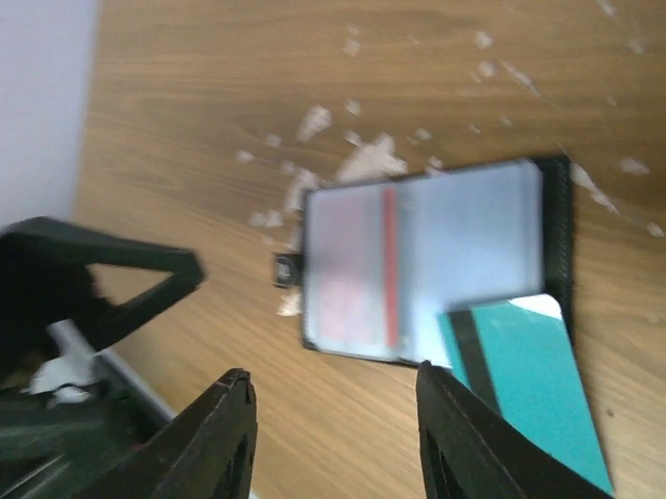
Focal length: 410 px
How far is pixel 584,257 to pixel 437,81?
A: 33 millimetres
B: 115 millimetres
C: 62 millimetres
B
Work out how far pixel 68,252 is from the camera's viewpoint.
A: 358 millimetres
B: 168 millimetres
B
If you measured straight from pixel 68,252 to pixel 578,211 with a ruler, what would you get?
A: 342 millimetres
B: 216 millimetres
B
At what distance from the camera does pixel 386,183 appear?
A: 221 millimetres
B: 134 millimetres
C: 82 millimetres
A
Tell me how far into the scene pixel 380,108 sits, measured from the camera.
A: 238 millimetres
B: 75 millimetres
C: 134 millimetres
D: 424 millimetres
A
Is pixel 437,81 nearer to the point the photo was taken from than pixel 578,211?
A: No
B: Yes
A
